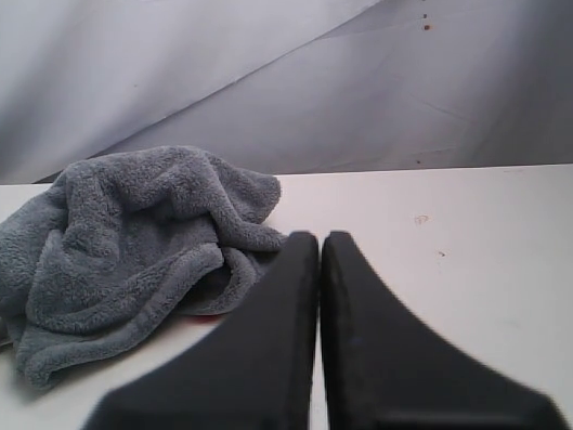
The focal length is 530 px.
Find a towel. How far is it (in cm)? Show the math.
Position in the image: (92, 262)
Edges: (95, 158), (163, 318)
Span in pixels = √((163 − 95)² + (318 − 158)²) = 174 px
Physical span ≈ 15.2 cm
Depth = focal length × physical span / span in pixels = 530 × 15.2 / 174 = 46.3 cm
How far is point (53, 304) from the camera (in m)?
0.421
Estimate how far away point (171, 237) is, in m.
0.484
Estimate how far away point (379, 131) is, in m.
0.984
